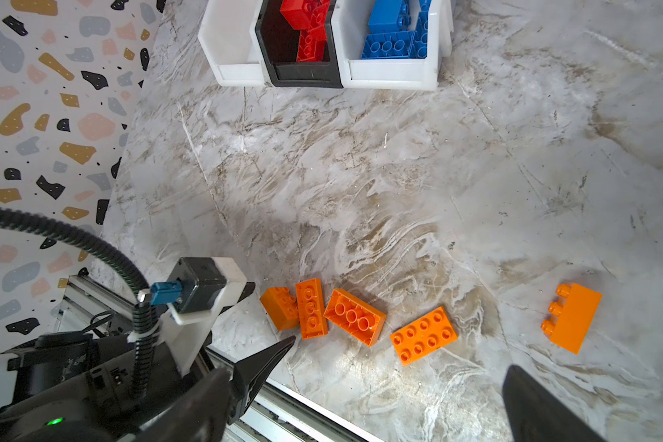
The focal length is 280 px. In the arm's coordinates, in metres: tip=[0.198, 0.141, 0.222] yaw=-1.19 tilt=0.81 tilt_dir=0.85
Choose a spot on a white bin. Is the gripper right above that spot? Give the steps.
White bin: at (363, 73)
Where the gripper would land: (450, 324)
Gap right in the picture ≈ -0.076 m
Gap up in the picture ≈ 0.263 m
Picture right, in the arm's axes = (cos(yaw), sin(yaw)) = (cos(-1.19), sin(-1.19)) = (0.372, -0.928)
Picture up, in the arm's axes = (-sin(yaw), cos(yaw)) = (0.928, 0.372)
Move = gap right × picture right + gap up × picture up = -0.076 × (0.372, -0.928) + 0.263 × (0.928, 0.372) = (0.216, 0.168) m
Target = tip + move = (0.198, 0.141) + (0.216, 0.168) = (0.414, 0.309) m
Length of the move = √(0.216² + 0.168²) = 0.274 m
Lined up (within 0.02 m)? 0.274 ≥ 0.02, so no
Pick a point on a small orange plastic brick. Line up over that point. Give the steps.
Small orange plastic brick: at (568, 323)
Where the gripper would land: (450, 324)
Gap right in the picture ≈ 0.092 m
Gap up in the picture ≈ 0.005 m
Picture right, in the arm's axes = (cos(yaw), sin(yaw)) = (cos(-1.19), sin(-1.19)) = (0.372, -0.928)
Picture up, in the arm's axes = (-sin(yaw), cos(yaw)) = (0.928, 0.372)
Move = gap right × picture right + gap up × picture up = 0.092 × (0.372, -0.928) + 0.005 × (0.928, 0.372) = (0.039, -0.084) m
Target = tip + move = (0.198, 0.141) + (0.039, -0.084) = (0.237, 0.057) m
Length of the move = √(0.039² + (-0.084)²) = 0.093 m
Already lined up (within 0.02 m)? 0.093 ≥ 0.02, so no
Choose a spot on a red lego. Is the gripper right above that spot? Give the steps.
Red lego: at (300, 3)
Where the gripper would land: (450, 324)
Gap right in the picture ≈ -0.154 m
Gap up in the picture ≈ 0.372 m
Picture right, in the arm's axes = (cos(yaw), sin(yaw)) = (cos(-1.19), sin(-1.19)) = (0.372, -0.928)
Picture up, in the arm's axes = (-sin(yaw), cos(yaw)) = (0.928, 0.372)
Move = gap right × picture right + gap up × picture up = -0.154 × (0.372, -0.928) + 0.372 × (0.928, 0.372) = (0.288, 0.281) m
Target = tip + move = (0.198, 0.141) + (0.288, 0.281) = (0.486, 0.422) m
Length of the move = √(0.288² + 0.281²) = 0.402 m
Lined up (within 0.02 m)? 0.402 ≥ 0.02, so no
